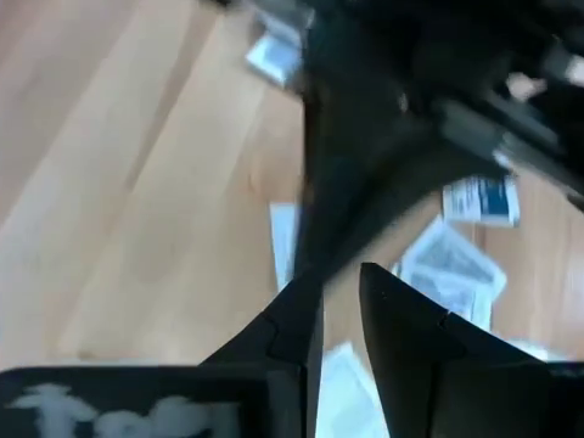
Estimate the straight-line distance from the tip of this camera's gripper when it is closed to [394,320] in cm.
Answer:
2.7

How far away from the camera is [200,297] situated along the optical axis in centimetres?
18.6

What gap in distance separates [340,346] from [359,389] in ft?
0.069

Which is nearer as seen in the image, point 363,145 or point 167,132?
point 363,145

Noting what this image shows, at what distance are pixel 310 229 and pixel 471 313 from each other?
0.397ft

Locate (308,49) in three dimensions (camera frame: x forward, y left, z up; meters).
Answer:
(0.109, -0.005, 0.047)

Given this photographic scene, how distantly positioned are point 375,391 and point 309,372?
0.132 meters

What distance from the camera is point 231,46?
0.245 meters

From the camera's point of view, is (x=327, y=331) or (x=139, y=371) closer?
(x=139, y=371)

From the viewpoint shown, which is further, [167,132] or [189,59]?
[189,59]

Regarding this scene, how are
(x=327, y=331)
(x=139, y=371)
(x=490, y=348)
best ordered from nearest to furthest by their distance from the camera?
(x=139, y=371) < (x=490, y=348) < (x=327, y=331)

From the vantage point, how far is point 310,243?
0.431 ft

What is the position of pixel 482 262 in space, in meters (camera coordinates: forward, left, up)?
(0.214, -0.105, -0.024)

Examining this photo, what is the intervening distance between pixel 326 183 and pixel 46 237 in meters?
0.139

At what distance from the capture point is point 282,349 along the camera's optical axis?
0.205 ft

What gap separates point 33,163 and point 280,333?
186 mm

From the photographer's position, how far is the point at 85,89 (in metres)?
0.218

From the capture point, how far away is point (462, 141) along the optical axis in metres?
0.111

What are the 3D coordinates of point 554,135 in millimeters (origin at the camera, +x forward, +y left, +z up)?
(123, -85, 27)

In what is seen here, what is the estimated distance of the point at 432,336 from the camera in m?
0.067

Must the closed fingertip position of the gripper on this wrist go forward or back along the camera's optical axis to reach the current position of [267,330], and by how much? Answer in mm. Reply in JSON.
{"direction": "back", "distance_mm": 39}

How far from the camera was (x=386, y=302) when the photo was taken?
0.088 meters

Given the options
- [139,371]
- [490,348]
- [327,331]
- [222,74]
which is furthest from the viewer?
[222,74]

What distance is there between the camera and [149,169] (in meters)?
0.206

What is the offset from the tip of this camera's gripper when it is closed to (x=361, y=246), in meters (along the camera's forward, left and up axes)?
(0.023, -0.007, 0.010)

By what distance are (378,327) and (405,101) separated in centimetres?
6.2

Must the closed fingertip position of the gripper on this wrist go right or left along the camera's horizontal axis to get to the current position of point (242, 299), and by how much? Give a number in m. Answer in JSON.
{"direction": "left", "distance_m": 0.039}
